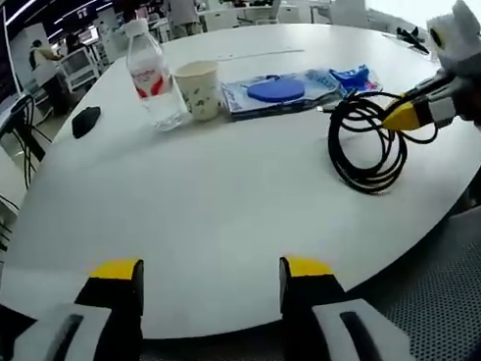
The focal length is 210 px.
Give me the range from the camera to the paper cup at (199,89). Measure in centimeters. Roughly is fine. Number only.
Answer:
27
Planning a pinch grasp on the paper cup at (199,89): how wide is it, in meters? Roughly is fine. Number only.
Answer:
0.05
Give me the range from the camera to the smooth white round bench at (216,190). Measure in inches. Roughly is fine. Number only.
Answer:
9
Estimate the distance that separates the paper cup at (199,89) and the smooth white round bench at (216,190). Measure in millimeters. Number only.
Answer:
143
